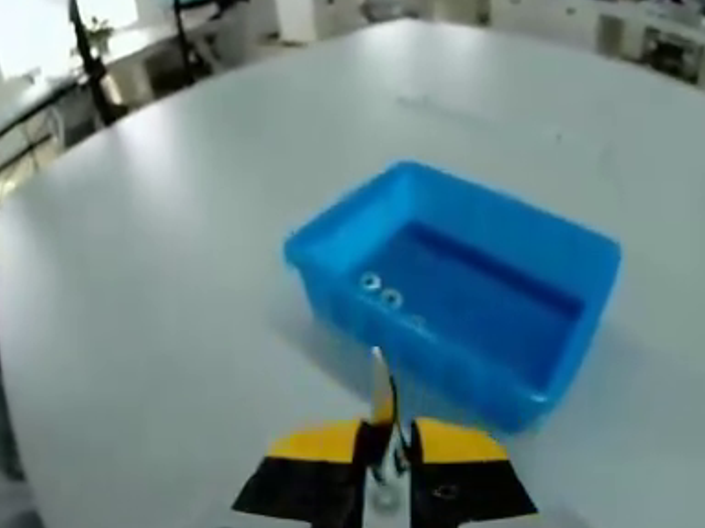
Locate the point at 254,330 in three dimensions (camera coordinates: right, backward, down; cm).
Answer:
(-6.5, -24.8, 4.5)

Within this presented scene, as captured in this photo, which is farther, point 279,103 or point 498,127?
point 279,103

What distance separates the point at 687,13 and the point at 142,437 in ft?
14.581

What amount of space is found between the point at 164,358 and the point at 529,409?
222 mm

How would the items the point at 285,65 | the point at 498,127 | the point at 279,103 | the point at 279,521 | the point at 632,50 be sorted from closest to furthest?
the point at 279,521 < the point at 498,127 < the point at 279,103 < the point at 285,65 < the point at 632,50

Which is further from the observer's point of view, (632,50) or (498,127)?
(632,50)

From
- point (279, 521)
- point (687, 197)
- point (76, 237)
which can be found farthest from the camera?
point (76, 237)

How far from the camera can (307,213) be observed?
1.094 feet

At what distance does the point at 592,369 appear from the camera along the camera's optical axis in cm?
19.4

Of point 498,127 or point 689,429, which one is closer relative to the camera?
point 689,429

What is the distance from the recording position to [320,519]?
0.058 meters

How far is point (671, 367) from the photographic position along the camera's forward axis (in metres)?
0.179

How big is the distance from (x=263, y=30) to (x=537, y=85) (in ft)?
13.453

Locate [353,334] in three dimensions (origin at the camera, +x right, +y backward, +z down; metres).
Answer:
(0.000, -0.231, 0.043)

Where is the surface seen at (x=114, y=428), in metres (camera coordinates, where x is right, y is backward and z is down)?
(-0.152, -0.198, 0.107)

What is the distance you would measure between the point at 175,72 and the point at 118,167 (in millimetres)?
2243

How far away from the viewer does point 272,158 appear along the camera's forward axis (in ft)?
1.360

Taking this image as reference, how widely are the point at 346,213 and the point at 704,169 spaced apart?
1.469ft

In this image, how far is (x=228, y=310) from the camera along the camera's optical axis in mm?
262

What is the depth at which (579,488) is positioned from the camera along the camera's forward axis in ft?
0.483

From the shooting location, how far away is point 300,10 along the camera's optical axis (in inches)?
121.21

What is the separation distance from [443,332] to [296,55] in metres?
0.752

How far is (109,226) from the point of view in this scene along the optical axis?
0.360 meters
